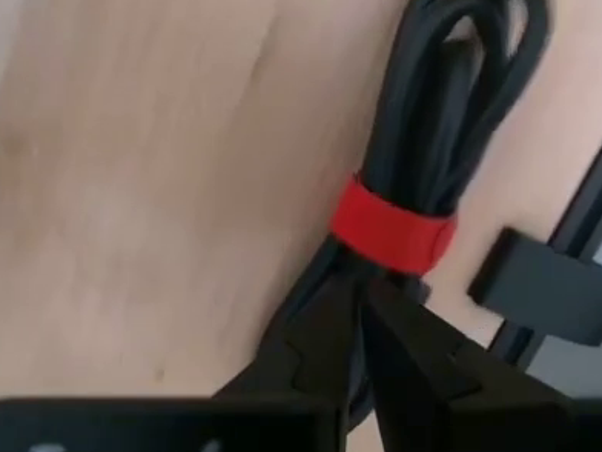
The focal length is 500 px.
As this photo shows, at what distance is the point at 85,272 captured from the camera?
12.6 cm

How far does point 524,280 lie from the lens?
0.15 meters

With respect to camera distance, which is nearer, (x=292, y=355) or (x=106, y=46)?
(x=292, y=355)

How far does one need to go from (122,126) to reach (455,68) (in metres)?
0.08

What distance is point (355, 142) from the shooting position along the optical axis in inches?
5.10

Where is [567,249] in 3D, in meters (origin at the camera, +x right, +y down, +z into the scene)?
(0.086, 0.008, 0.157)

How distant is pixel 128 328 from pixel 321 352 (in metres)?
0.08

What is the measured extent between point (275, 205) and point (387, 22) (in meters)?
0.05

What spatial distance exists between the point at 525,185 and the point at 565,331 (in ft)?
0.19

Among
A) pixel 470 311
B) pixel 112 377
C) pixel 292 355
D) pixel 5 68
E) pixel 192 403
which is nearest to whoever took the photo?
pixel 192 403

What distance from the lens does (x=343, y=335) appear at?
76 mm

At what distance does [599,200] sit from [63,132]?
15.6 centimetres

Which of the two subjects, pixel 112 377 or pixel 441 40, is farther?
pixel 112 377

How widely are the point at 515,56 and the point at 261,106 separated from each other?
6.0 cm

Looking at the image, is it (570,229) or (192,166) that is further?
(570,229)

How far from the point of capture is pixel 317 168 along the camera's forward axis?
5.11 inches

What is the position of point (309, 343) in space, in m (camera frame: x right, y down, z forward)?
(0.001, 0.017, 0.073)

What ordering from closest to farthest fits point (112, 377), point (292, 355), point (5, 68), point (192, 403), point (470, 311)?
1. point (192, 403)
2. point (292, 355)
3. point (5, 68)
4. point (112, 377)
5. point (470, 311)

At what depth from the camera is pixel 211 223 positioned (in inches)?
5.06

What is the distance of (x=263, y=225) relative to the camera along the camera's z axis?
132 mm

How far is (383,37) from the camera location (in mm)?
121

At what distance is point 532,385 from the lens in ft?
0.20

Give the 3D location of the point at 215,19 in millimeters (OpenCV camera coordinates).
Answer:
(-19, -46, 110)
